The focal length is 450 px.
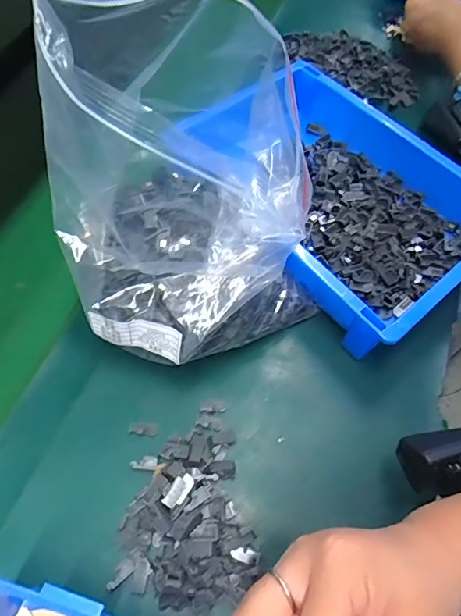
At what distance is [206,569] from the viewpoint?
324mm

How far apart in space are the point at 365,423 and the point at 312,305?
0.118m

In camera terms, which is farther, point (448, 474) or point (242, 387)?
point (242, 387)

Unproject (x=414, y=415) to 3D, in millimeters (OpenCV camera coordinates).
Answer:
(164, 96, 396)

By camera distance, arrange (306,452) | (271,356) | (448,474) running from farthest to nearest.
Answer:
1. (271,356)
2. (306,452)
3. (448,474)

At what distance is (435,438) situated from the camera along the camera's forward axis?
1.025ft

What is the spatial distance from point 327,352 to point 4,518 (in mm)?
297

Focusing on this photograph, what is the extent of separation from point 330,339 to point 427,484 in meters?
0.161

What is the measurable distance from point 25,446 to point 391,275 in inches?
13.82

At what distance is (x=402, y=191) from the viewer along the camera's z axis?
19.41 inches

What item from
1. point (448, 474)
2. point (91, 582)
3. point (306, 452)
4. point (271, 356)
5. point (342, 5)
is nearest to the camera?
point (448, 474)

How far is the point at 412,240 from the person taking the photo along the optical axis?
1.489 ft

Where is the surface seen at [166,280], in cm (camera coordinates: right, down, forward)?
(-4.9, -2.1, 34.6)

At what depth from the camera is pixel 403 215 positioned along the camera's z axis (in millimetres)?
468

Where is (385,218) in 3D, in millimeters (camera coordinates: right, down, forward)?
(165, -95, 466)

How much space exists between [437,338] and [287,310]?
0.498 feet

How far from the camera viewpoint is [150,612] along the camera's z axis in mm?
321

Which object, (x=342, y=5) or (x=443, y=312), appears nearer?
(x=443, y=312)

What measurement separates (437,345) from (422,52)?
0.440m

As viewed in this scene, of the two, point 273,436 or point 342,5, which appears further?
point 342,5

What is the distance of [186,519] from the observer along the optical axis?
12.97 inches

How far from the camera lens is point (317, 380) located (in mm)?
407

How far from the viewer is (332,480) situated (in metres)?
0.365
